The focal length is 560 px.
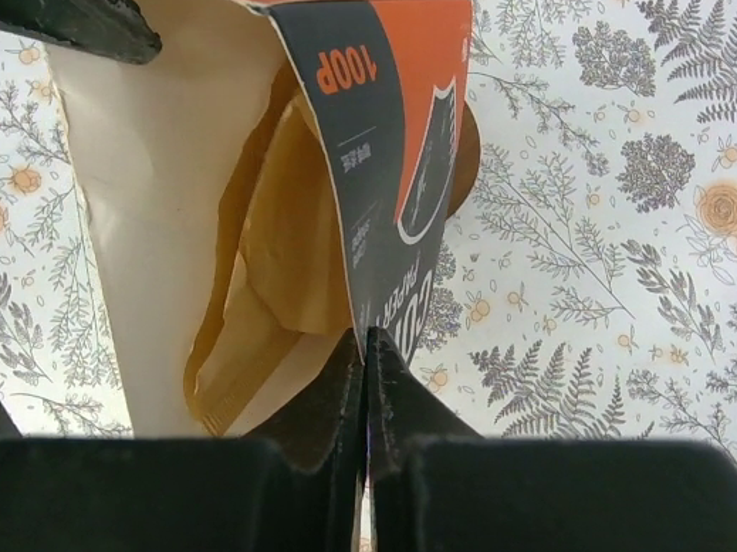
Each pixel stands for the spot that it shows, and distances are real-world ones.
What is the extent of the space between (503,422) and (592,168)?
201mm

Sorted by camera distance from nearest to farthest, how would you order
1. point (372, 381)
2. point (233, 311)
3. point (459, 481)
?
point (459, 481), point (372, 381), point (233, 311)

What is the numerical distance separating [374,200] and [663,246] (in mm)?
356

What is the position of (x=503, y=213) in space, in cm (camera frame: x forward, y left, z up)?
(41.2, -10.0, 4.6)

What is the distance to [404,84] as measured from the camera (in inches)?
5.66

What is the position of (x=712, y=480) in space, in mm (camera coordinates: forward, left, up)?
(32, -20, -12)

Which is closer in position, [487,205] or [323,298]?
[323,298]

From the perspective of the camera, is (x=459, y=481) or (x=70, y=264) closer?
(x=459, y=481)

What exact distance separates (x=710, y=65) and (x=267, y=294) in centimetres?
42.6

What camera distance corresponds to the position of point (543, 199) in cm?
41.4

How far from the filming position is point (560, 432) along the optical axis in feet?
1.331

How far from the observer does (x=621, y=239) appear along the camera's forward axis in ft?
1.359

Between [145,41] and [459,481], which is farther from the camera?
[145,41]

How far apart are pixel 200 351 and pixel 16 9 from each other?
0.092 meters

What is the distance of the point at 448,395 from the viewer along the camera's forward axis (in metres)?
0.404

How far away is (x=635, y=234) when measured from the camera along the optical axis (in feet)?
1.360

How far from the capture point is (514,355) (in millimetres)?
407

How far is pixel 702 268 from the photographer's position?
41.5 cm

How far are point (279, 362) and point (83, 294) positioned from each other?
0.288 m

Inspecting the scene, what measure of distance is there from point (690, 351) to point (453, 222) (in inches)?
7.96

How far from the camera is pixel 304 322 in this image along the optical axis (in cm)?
16.8

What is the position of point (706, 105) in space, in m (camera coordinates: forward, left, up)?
(0.421, -0.260, 0.131)

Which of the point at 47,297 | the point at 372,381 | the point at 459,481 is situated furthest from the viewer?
the point at 47,297
